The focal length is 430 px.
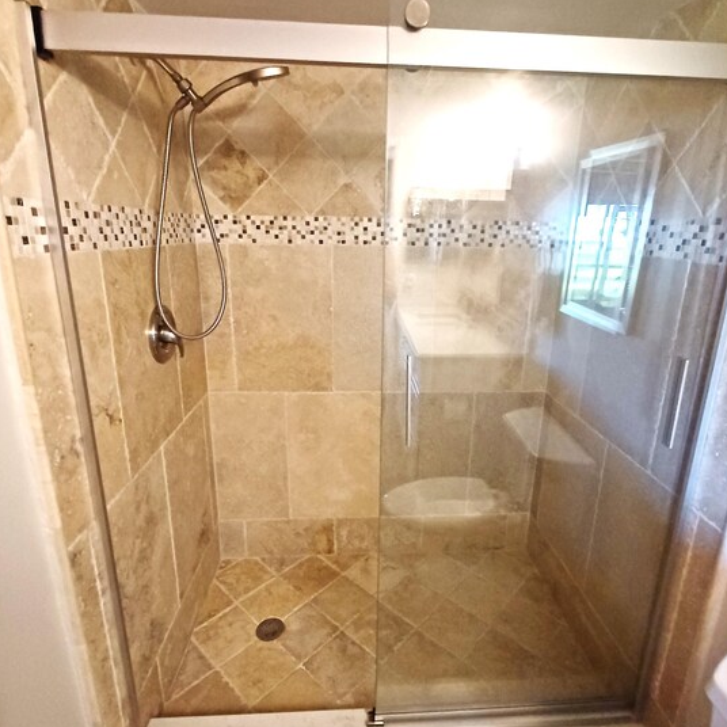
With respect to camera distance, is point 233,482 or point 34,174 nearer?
point 34,174

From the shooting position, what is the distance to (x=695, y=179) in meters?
1.08

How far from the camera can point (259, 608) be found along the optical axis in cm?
168

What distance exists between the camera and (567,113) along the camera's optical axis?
1.35 meters

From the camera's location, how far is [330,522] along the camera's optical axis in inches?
74.7

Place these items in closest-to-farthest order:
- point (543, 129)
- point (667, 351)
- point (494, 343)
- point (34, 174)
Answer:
point (34, 174) → point (667, 351) → point (543, 129) → point (494, 343)

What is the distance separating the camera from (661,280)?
1195 millimetres

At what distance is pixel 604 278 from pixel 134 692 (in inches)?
71.2

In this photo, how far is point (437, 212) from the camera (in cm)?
152

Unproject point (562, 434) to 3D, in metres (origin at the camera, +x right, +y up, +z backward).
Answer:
(0.77, -0.27, -1.62)

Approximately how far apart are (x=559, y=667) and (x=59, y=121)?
77.1 inches

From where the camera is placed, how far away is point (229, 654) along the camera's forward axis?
148cm

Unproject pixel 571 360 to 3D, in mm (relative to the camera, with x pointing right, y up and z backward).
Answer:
(776, 15, -1562)

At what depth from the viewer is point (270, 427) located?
1.77 metres

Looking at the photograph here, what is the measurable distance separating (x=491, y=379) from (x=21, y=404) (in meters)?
1.46

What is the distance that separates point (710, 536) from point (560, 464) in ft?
2.04

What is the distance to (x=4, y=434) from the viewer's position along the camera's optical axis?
2.59 feet

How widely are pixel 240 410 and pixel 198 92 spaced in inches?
45.4

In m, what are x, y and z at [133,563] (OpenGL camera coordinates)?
(-0.59, -0.51, -1.14)

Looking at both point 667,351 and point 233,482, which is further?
point 233,482

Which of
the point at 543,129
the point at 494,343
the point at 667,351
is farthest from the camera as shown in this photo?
the point at 494,343

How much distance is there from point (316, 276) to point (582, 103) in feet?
3.41

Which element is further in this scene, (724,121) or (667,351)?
(667,351)
